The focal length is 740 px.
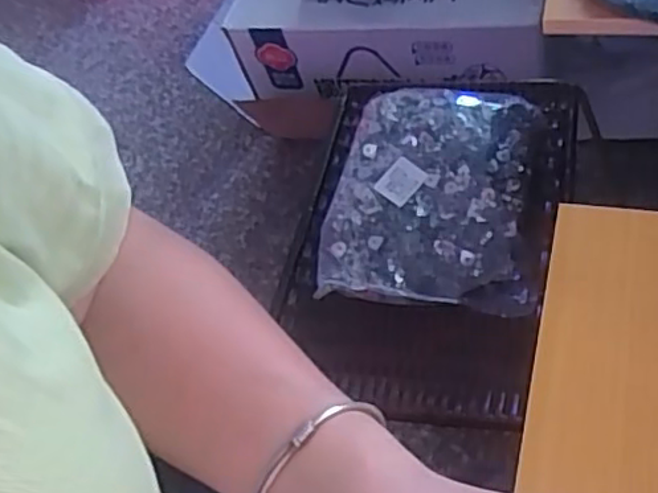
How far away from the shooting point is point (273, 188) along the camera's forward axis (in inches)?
49.20

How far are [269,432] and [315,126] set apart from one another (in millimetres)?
944

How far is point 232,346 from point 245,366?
1.4 centimetres

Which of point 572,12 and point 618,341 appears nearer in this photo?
point 618,341

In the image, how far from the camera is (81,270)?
12.34 inches

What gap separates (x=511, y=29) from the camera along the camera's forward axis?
970 millimetres

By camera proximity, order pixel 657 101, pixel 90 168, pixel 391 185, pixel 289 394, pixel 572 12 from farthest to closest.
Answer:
pixel 657 101 → pixel 391 185 → pixel 572 12 → pixel 90 168 → pixel 289 394

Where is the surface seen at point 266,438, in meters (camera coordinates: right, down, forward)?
(-0.021, 0.068, 0.277)

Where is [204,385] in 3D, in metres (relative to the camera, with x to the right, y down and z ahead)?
(-0.046, 0.053, 0.299)

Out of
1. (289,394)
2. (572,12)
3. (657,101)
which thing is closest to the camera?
(289,394)

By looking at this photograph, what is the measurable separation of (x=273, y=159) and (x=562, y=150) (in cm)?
66.9

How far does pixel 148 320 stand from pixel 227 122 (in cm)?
109.1

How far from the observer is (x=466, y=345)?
592mm

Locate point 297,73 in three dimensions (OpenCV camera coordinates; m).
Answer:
(-0.045, -0.275, 1.177)

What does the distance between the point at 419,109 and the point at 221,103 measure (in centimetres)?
79.6

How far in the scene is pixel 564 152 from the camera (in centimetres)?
69.5

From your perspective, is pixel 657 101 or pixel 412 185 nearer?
pixel 412 185

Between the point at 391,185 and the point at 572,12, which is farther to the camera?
the point at 391,185

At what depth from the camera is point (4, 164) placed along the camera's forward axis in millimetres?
272

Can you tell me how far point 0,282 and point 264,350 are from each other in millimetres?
101

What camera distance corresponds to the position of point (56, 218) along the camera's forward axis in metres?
0.30

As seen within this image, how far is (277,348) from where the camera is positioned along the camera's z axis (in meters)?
0.31

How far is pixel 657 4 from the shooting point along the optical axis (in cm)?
42.4
